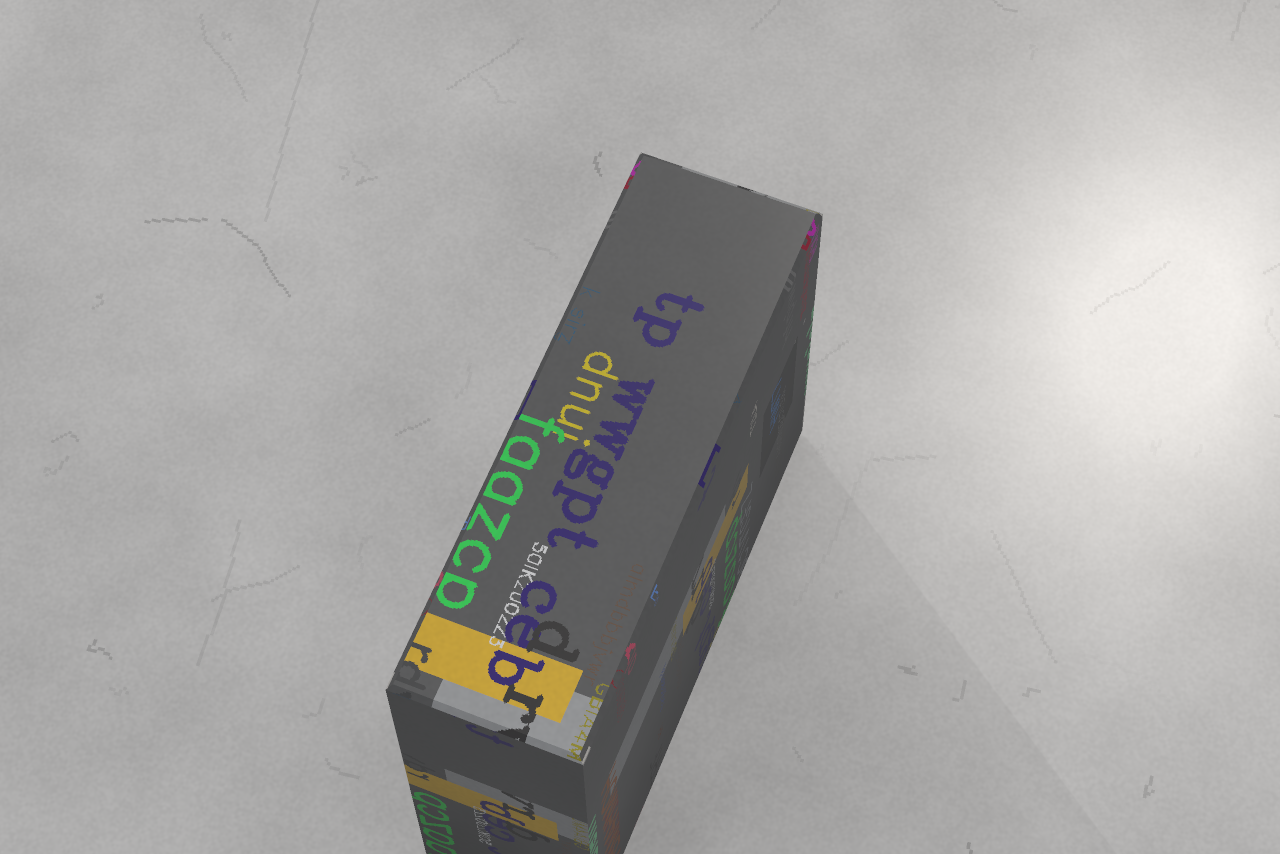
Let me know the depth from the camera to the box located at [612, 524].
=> 37.0cm.
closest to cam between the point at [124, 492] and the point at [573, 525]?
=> The point at [573, 525].
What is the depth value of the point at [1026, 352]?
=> 46.0cm.
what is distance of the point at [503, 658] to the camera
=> 36.2cm.
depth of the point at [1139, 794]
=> 42.5cm.
